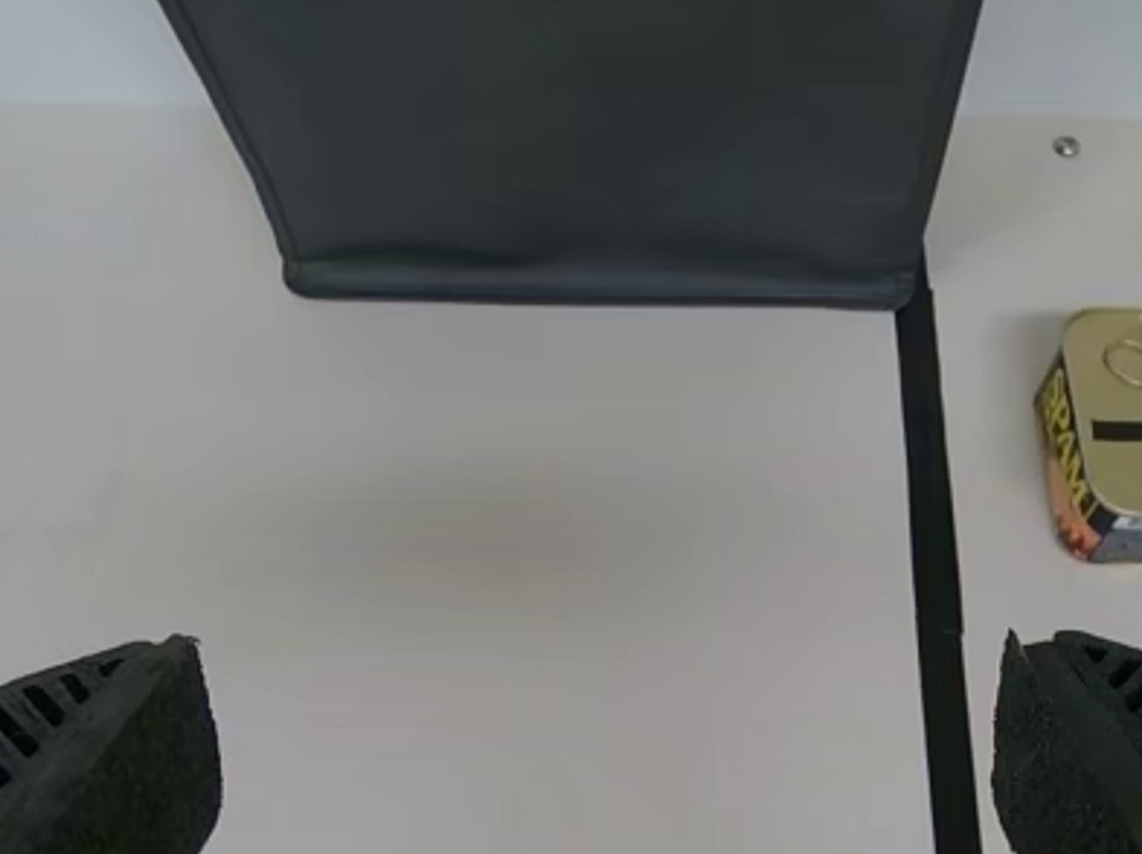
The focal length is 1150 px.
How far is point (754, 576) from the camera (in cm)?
48.6
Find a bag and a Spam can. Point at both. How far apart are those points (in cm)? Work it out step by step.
Bag: pixel (489, 100), depth ≈ 44.8 cm
Spam can: pixel (1128, 434), depth ≈ 46.4 cm
Gap across the image ≈ 28.8 cm
Depth gap = 46.4 − 44.8 = 1.6 cm
Total distance = √(gap across the image² + depth gap²) = √(28.8² + 1.6²) = 28.8 cm
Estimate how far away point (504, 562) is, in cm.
48.8
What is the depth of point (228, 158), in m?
0.58
